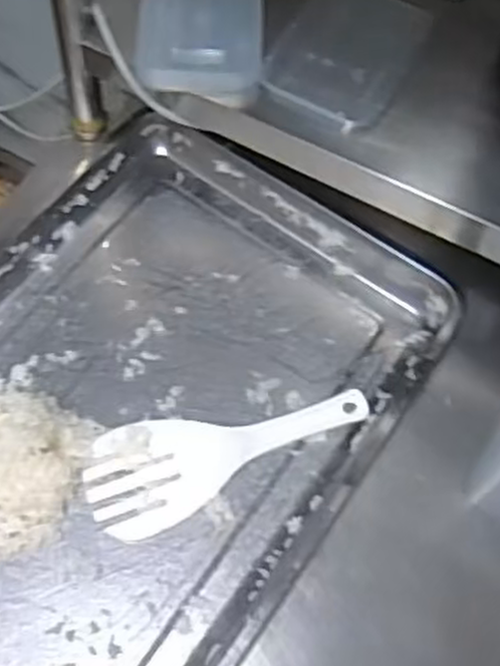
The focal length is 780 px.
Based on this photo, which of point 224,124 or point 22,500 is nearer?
point 22,500

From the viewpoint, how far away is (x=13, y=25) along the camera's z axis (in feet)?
4.532

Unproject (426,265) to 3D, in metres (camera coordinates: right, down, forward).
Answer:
(0.167, -0.066, 0.755)

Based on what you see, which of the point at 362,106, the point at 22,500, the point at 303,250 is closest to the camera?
the point at 22,500

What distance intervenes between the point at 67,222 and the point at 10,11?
800 mm

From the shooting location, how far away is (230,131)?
2.475 ft

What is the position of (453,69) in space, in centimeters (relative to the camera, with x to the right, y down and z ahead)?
(21.1, -27.4, 80.0)

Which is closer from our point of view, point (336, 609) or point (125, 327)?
point (336, 609)

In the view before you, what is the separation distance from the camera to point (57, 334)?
73.2 cm

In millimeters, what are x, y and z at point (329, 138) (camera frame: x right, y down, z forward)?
(72, -176, 696)

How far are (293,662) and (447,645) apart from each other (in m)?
0.126

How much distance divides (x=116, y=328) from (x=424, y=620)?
1.181 ft

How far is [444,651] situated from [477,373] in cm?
24.0

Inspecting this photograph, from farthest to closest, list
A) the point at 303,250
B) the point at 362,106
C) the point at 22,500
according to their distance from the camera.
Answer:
1. the point at 303,250
2. the point at 362,106
3. the point at 22,500

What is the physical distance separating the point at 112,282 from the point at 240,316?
0.129 metres

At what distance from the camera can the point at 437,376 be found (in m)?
0.761

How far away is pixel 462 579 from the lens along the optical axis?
26.74 inches

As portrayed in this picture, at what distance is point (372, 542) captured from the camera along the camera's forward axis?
67.5cm

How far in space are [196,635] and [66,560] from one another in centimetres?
11.8

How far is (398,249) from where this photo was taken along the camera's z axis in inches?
29.99

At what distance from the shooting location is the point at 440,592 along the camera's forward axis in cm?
67.5

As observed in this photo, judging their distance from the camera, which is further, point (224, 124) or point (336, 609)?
point (224, 124)

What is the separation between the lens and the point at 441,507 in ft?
2.269
